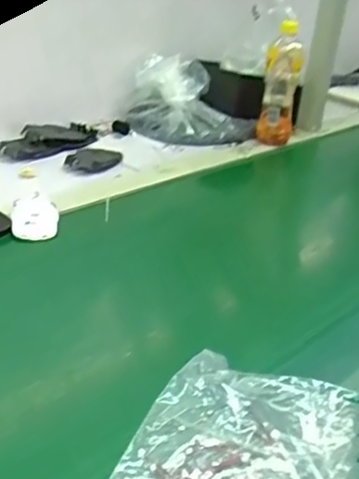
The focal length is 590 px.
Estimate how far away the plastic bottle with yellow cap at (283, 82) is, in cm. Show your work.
Edge pixels: (291, 18), (270, 145)
True size: about 23.6 cm
Apparent size = sqrt((291 - 270)^2 + (145 - 18)^2) = 129 px
Distance from the camera = focal length * true size / apparent size = 590 * 23.6 / 129 = 107.9 cm
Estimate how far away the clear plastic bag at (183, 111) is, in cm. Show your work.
Edge pixels: (125, 121), (255, 121)
True size: about 24.6 cm
Apparent size = 255 - 125 = 130 px
Distance from the camera = focal length * true size / apparent size = 590 * 24.6 / 130 = 111.6 cm
